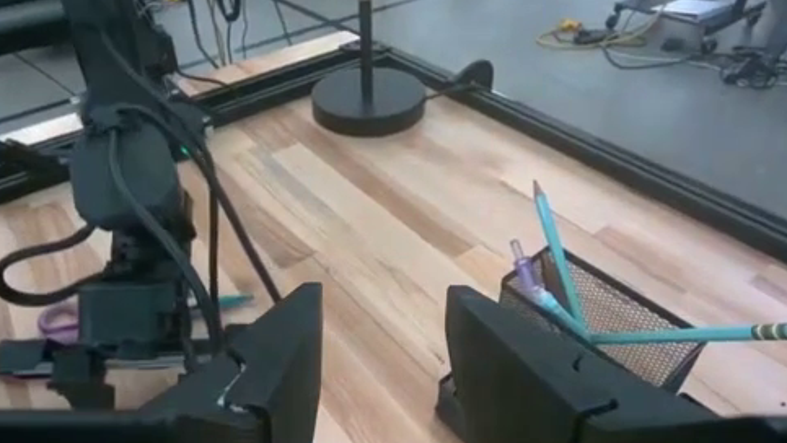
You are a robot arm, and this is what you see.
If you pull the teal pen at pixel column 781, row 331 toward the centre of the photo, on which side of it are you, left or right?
left
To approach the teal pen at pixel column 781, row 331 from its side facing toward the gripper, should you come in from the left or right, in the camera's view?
left
